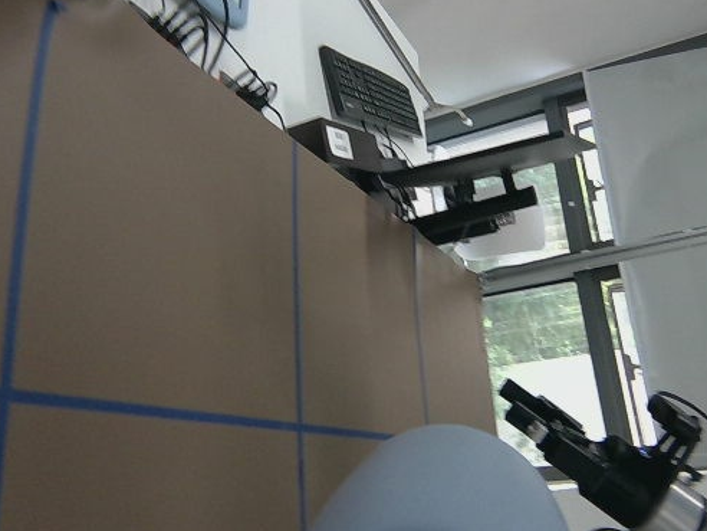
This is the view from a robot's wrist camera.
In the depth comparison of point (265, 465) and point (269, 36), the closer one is point (265, 465).
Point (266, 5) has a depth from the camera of 45.6 inches.
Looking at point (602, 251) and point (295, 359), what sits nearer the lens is point (295, 359).
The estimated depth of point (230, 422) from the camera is 28.8 inches.
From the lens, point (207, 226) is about 29.8 inches away.
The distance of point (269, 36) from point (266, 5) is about 2.4 inches.
